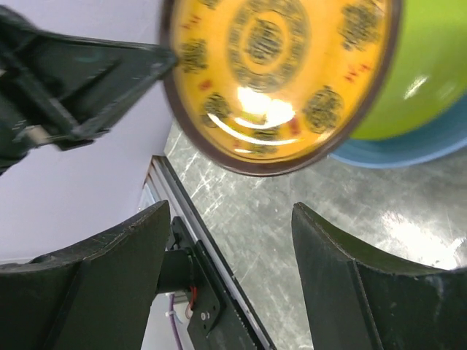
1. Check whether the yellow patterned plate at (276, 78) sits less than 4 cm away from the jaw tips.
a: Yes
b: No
b
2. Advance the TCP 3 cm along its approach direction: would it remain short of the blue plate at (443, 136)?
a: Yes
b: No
a
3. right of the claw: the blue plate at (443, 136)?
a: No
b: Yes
b
